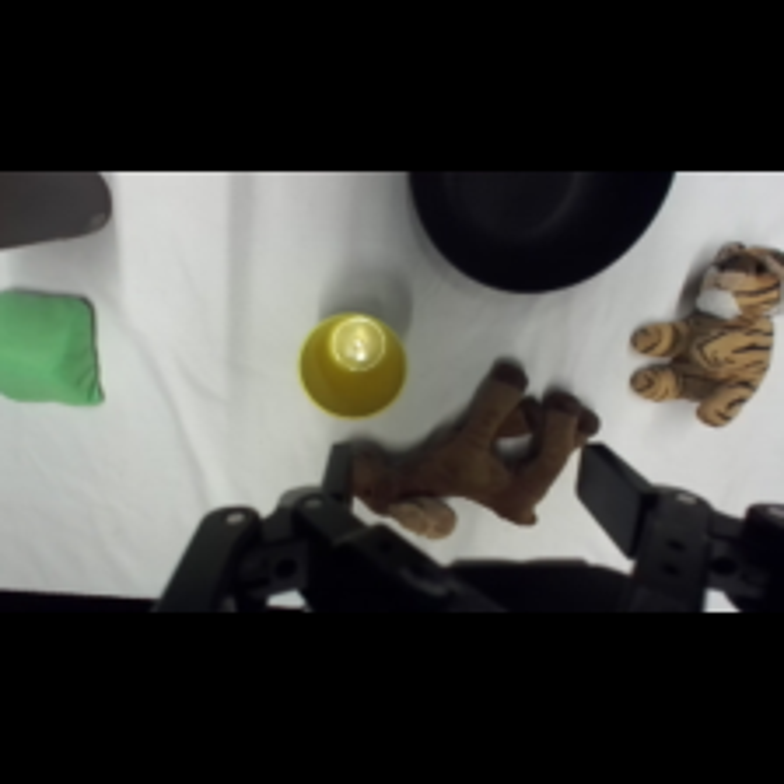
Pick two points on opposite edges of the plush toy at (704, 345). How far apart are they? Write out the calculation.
True size: about 12.2 cm
Opposite edges: (682, 398), (746, 250)
Apparent size = sqrt((746 - 682)^2 + (398 - 250)^2) = 161 px
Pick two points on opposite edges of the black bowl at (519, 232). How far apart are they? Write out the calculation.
True size: about 14.7 cm
Opposite edges: (428, 232), (642, 232)
Apparent size = 642 - 428 = 214 px
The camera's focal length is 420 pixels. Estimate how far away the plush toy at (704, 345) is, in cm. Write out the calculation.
Depth = focal length * true size / apparent size = 420 * 12.2 / 161 = 31.8 cm
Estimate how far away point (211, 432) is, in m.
0.406
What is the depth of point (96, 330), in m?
0.375
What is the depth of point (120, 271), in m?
0.359
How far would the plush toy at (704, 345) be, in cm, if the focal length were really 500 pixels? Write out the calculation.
Depth = focal length * true size / apparent size = 500 * 12.2 / 161 = 37.9 cm
